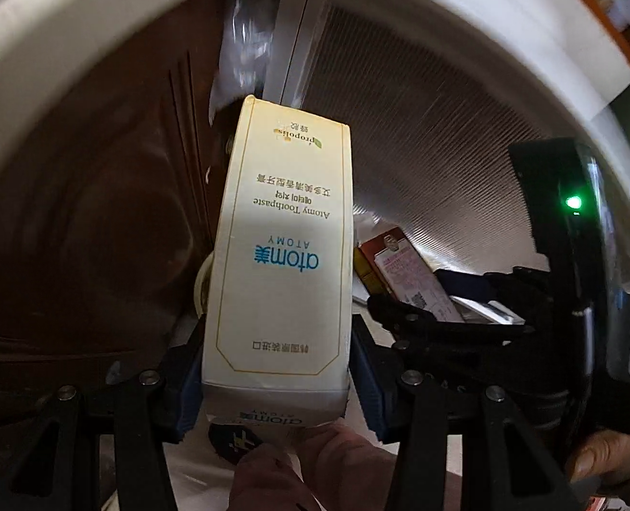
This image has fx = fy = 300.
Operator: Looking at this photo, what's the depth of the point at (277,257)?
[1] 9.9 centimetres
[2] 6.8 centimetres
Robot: [1]
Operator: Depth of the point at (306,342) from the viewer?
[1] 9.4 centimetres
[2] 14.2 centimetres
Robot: [1]
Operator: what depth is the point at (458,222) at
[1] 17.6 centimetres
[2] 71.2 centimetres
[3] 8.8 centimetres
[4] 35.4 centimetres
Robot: [4]
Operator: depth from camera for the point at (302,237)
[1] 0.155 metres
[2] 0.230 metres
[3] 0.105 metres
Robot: [3]
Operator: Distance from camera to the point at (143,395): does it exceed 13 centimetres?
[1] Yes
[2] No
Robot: [2]
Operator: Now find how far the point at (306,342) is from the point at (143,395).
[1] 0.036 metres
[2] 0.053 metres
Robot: [2]
